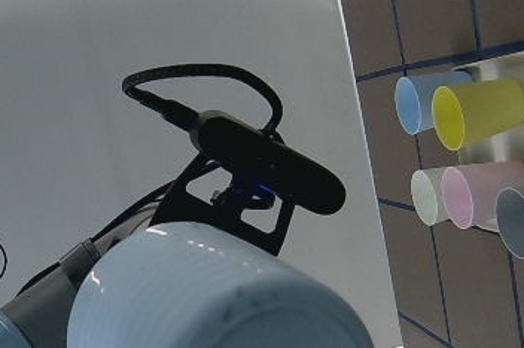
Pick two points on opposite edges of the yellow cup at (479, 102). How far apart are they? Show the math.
True span ≈ 6.4 cm
Endpoints: (476, 81), (484, 137)
Span in the image = √((484 - 476)² + (137 - 81)²) = 57 px
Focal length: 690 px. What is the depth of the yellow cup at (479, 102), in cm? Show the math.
Distance from the camera = focal length · true span / span in the image = 690 · 6.4 / 57 = 77.5 cm
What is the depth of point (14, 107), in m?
2.406
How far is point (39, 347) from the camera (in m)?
0.474
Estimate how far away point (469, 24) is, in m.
0.871
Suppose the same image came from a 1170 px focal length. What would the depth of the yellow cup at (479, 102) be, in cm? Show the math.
Distance from the camera = focal length · true span / span in the image = 1170 · 6.4 / 57 = 131.4 cm
